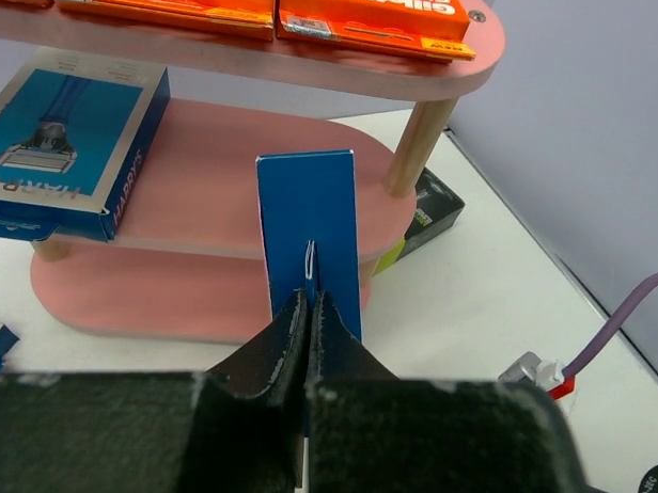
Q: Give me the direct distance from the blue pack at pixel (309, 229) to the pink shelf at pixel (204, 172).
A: About 24.5 cm.
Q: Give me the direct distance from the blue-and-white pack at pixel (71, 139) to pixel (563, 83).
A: About 66.8 cm.
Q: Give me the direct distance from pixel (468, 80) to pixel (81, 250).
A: About 45.3 cm.
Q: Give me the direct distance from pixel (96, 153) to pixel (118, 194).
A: About 4.0 cm.
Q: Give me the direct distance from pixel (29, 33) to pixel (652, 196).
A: About 69.7 cm.
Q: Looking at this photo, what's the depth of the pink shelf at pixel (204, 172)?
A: I'd estimate 37.3 cm.
